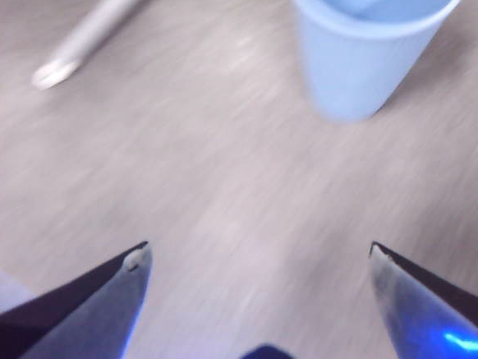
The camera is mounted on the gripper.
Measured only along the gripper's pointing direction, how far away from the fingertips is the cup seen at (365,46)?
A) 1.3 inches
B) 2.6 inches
B) 2.6 inches
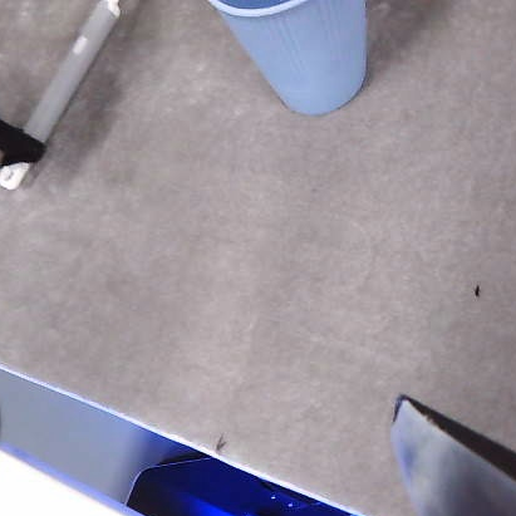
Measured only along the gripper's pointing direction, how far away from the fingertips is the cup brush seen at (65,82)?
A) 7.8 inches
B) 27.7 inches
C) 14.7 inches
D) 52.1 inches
C) 14.7 inches
